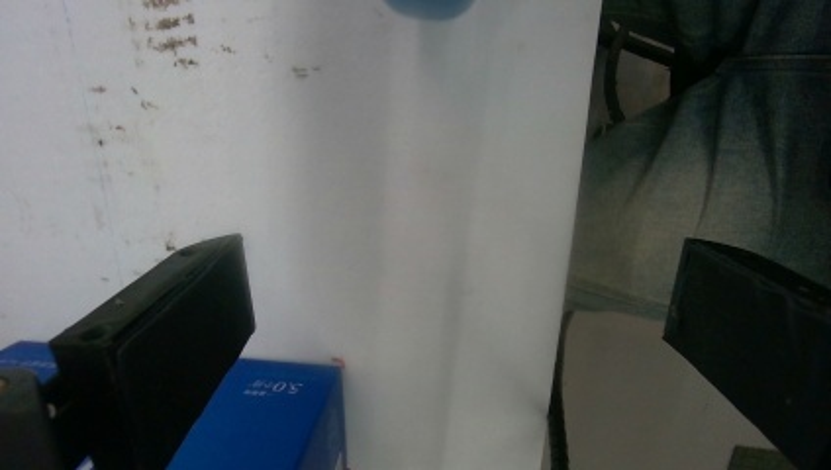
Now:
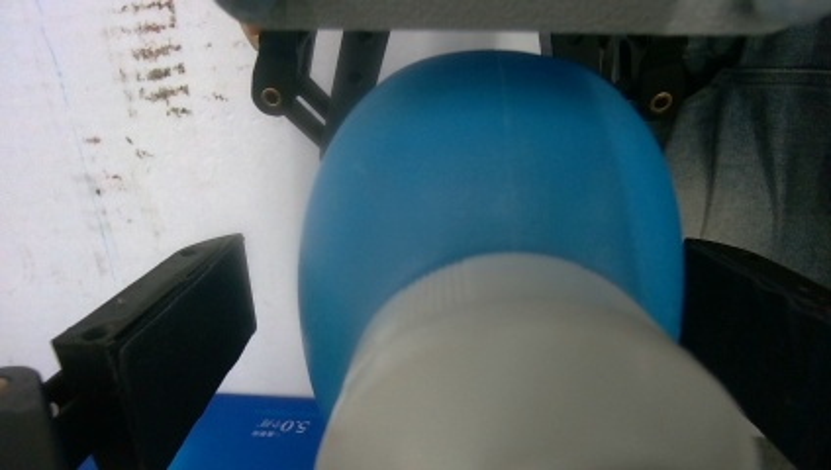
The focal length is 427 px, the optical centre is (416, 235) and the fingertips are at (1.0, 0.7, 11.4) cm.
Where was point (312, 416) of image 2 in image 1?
[305, 379]
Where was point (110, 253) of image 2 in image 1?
[109, 207]
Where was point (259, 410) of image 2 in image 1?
[252, 371]
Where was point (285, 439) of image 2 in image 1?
[276, 399]
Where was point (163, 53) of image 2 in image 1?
[173, 3]
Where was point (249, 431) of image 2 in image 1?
[241, 390]
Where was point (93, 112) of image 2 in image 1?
[99, 61]
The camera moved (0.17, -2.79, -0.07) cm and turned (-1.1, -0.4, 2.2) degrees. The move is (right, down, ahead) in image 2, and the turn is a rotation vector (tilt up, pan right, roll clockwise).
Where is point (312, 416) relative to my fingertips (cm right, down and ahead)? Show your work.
Same point in image 1: (305, 379)
Lens distortion: small
Corrected for the turn = (305, 379) rotated by (1.1, 0.4, -2.2) degrees = (314, 374)
Disparity in y = 374 − 416 = -42 px
Pixels from centre = 374 − 235 = 139 px
Depth = (focal length × move down − pixels from centre × move ahead) ÷ disparity = (427 × (-2.79) − 139 × (-0.07)) ÷ (-42) = (-1191.33 − (-9.73)) ÷ (-42) = -1181.6 ÷ (-42) = 28.1 cm
Right of the camera = (x − centre x) × depth ÷ focal length = (312 − 416) × 28.1 ÷ 427 = -6.8 cm
Down from the camera = (y − centre y) × depth ÷ focal length = (416 − 235) × 28.1 ÷ 427 = 11.9 cm
Offset = (right, down, depth) − fingertips = (-6.8, 11.9, 28.1) − (1.0, 0.7, 11.4) = (-7.8, 11.2, 16.7) cm
Is that point where the fingertips would close? no
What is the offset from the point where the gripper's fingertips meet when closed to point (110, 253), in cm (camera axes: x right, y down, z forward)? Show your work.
Same point in image 1: (109, 207)
Lens distortion: small
Corrected for the turn = (109, 207) rotated by (1.1, 0.4, -2.2) degrees = (112, 211)
Disparity in y = 211 − 253 = -42 px
Pixels from centre = 211 − 235 = -24 px
Depth = (focal length × move down − pixels from centre × move ahead) ÷ disparity = (427 × (-2.79) − (-24) × (-0.07)) ÷ (-42) = (-1191.33 − 1.68) ÷ (-42) = -1193.01 ÷ (-42) = 28.4 cm
Right of the camera ≈ -20.6 cm
Down from the camera ≈ 1.2 cm
Offset = (right, down, depth) − fingertips = (-20.6, 1.2, 28.4) − (1.0, 0.7, 11.4) = (-21.6, 0.5, 17.0) cm
Is that point where the fingertips would close? no
